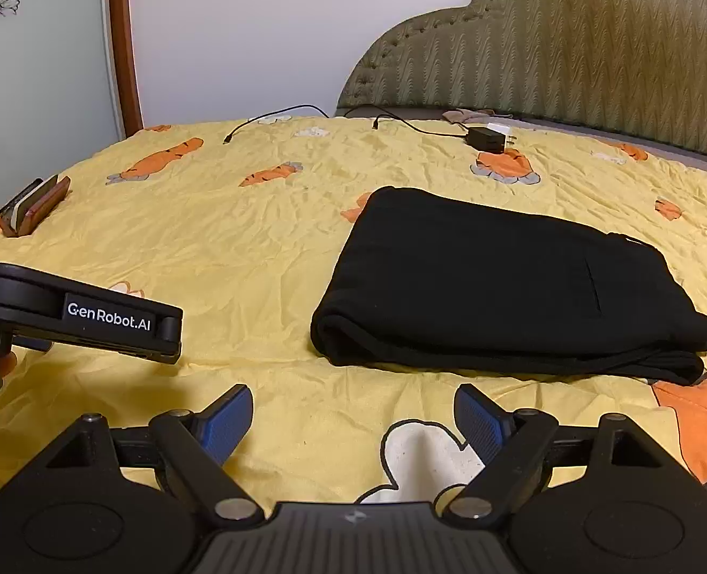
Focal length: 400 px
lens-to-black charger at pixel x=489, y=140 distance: 24.4in
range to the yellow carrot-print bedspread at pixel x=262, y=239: 15.0in
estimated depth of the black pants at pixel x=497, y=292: 10.0in
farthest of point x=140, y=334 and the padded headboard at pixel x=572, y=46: The padded headboard at pixel x=572, y=46
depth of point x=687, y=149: 41.5in
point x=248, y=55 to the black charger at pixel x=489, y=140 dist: 35.2in
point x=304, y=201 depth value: 17.9in
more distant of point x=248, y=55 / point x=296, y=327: Point x=248, y=55
